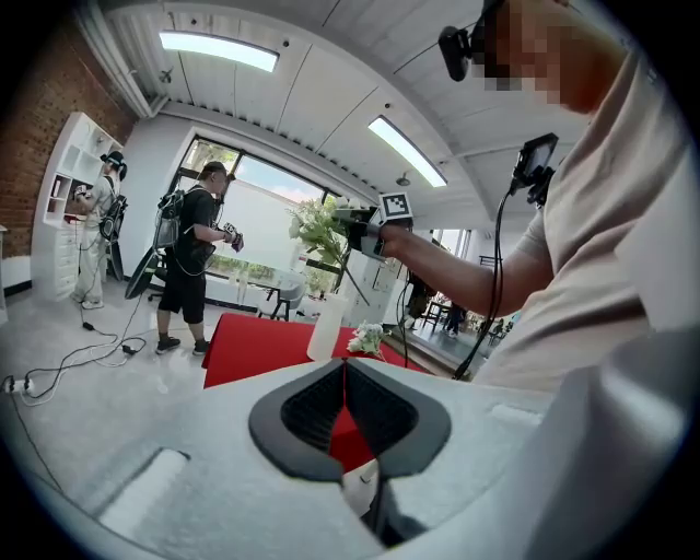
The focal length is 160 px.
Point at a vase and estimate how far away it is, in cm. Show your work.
Pixel: (325, 325)
Opposite edges: (315, 323), (340, 332)
Apparent size = √((340 − 315)² + (332 − 323)²) = 27 px
Real size ≈ 9.0 cm
Depth = focal length × real size ÷ apparent size = 160 × 9.0 ÷ 27 = 53.3 cm
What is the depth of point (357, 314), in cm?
307.9
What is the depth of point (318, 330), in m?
0.542
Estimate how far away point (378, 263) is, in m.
3.106
